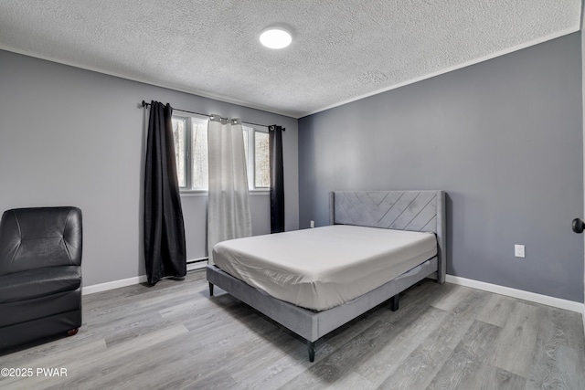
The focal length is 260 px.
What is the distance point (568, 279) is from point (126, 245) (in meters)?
4.46

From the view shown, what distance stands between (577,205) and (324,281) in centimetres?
240

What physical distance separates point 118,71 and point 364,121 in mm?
3223

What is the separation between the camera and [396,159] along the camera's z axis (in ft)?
11.5

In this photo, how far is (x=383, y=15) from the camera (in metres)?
2.07

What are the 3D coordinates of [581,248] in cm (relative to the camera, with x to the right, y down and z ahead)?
(247, 46, 221)

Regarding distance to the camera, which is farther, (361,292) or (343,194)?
(343,194)

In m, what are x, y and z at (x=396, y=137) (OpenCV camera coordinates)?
(1.41, -0.78, 3.50)

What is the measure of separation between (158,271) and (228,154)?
1.83m

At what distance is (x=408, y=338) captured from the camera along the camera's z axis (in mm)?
1886

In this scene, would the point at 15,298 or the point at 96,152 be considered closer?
the point at 15,298

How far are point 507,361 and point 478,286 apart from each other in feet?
4.41

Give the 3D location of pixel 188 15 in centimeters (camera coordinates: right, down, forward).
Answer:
(-82, -142, 204)

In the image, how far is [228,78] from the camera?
3.21 meters

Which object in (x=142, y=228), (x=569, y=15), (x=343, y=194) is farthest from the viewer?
(x=343, y=194)

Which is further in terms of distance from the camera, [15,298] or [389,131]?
[389,131]

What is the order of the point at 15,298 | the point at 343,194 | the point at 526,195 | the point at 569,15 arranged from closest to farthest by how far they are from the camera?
the point at 15,298
the point at 569,15
the point at 526,195
the point at 343,194

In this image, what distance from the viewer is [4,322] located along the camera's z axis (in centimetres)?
172

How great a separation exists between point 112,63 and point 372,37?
269 centimetres

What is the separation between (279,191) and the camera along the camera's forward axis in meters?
4.48

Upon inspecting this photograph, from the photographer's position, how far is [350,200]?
153 inches

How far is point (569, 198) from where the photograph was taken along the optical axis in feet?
7.48

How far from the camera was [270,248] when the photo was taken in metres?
2.32
